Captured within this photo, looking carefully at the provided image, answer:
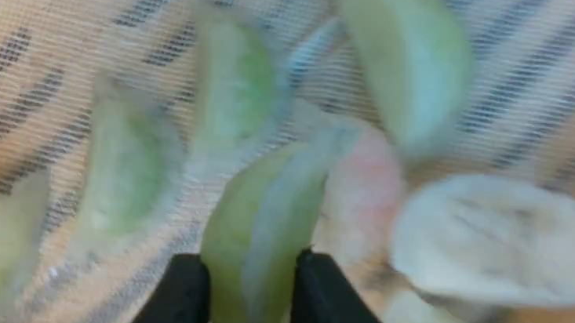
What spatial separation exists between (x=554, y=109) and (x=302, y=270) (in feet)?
0.339

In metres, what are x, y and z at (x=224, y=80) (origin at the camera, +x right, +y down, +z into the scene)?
(-0.015, -0.020, 0.171)

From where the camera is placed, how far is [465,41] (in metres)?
0.171

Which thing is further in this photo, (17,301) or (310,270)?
(17,301)

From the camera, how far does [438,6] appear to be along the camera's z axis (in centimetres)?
17.2

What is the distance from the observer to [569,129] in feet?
0.594

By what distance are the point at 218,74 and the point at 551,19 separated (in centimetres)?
8.9

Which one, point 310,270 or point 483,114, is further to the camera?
point 483,114

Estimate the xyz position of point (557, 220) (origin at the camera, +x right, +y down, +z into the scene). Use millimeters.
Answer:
(63, 14, 172)

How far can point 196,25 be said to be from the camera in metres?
0.181

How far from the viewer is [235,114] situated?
171 millimetres

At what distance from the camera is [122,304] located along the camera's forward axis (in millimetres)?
174

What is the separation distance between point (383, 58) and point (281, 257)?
0.231 feet

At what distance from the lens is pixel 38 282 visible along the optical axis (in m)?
0.169

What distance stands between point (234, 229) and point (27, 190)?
7.0 cm

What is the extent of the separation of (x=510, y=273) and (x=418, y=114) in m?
0.042

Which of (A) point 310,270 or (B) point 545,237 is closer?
(A) point 310,270

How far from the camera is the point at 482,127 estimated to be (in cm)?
18.2

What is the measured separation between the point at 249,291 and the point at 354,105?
7.2 centimetres

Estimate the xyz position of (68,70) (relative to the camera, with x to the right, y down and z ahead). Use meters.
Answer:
(-0.055, -0.023, 0.175)

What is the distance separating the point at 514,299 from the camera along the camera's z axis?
168mm
